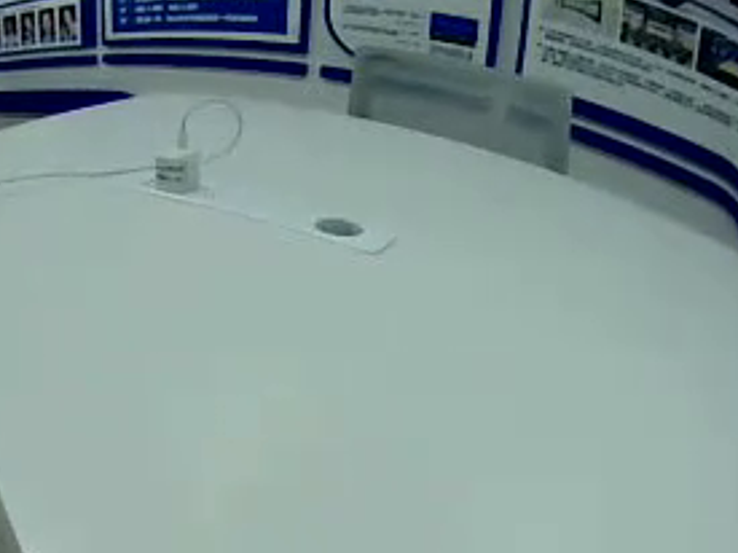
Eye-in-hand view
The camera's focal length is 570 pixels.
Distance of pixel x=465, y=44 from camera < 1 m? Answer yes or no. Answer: No.
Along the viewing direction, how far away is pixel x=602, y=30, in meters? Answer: 1.758
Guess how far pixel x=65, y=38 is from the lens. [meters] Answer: 2.652
